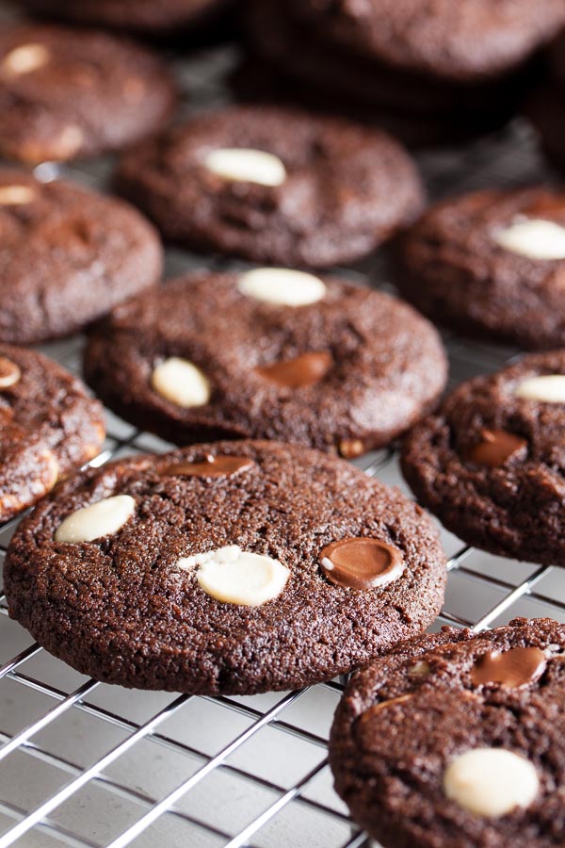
Q1. how long is the thing, the white chip on cookie at (237,576)
Roughly is fine.
A1. 2 cm

Q2. What is the distance between the camera and the round cookie at (268,362)? Roughly is fine.
A2. 34 cm

Q3. Which is physically bigger? the milk chocolate chip at (210,467) or the round cookie at (268,362)
A3. the round cookie

